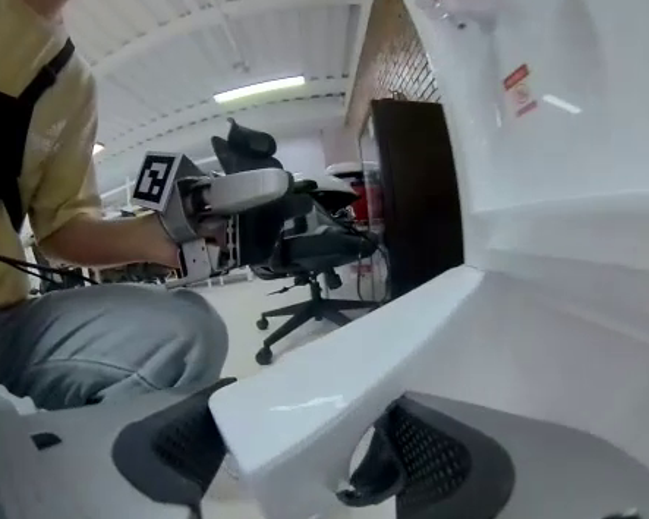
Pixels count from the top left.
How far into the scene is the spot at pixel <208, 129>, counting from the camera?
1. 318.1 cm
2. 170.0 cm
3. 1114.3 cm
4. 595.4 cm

1

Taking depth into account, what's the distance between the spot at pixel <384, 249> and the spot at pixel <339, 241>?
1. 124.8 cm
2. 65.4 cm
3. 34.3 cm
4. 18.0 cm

3

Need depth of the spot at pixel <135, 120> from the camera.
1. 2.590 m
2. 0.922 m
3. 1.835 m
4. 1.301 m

1

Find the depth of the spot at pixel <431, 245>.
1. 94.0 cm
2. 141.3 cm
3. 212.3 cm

1

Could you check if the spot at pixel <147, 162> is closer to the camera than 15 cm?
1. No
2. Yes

1

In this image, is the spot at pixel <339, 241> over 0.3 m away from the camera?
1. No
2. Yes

2

